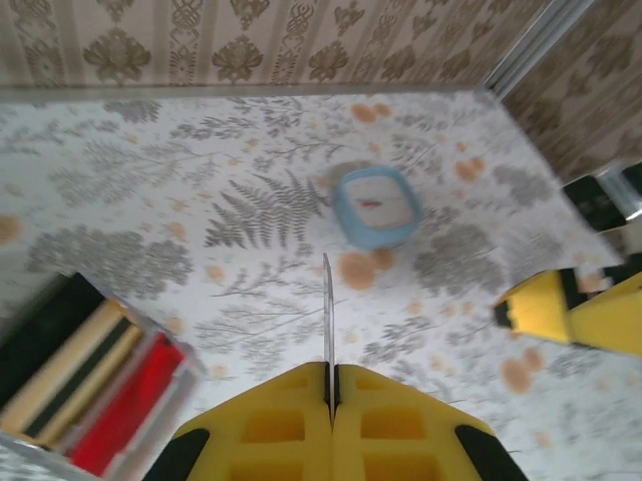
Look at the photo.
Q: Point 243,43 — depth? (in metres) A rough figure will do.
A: 0.48 metres
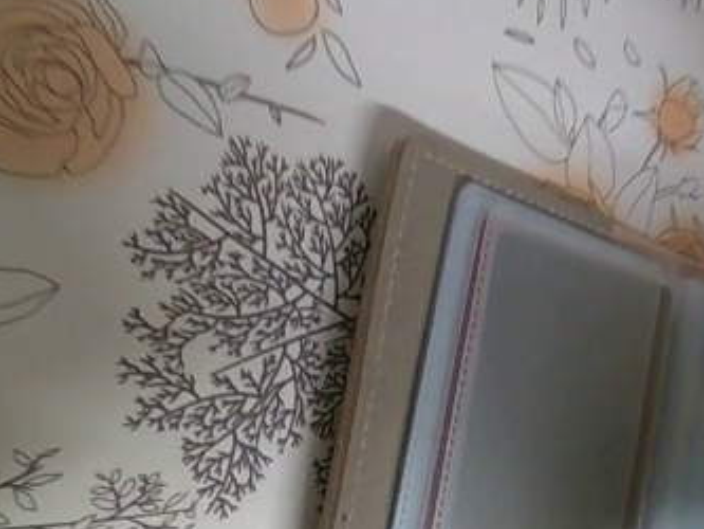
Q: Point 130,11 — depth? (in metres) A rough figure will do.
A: 0.12 metres
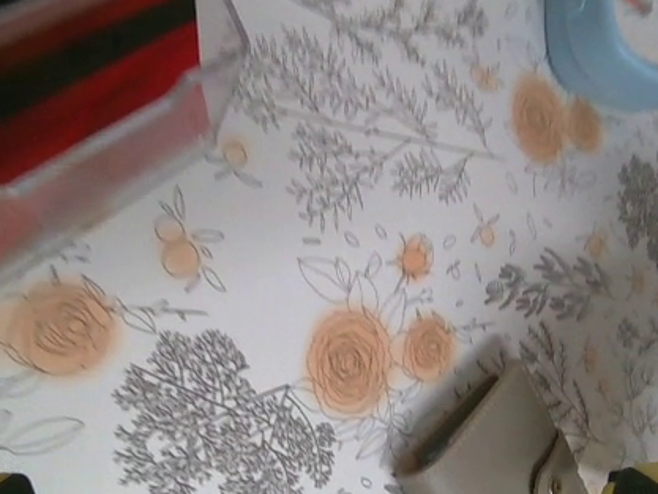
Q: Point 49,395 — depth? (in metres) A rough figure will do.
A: 0.17 metres
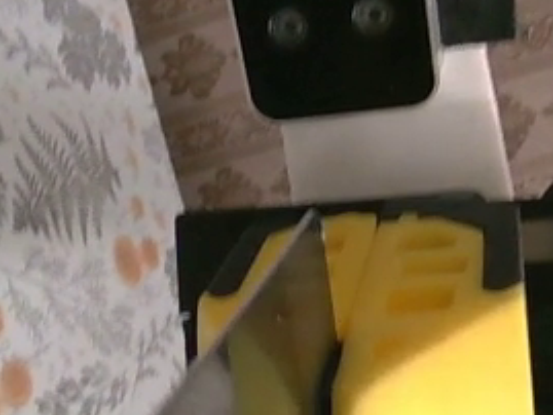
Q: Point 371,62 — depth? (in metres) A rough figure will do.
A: 0.17 metres
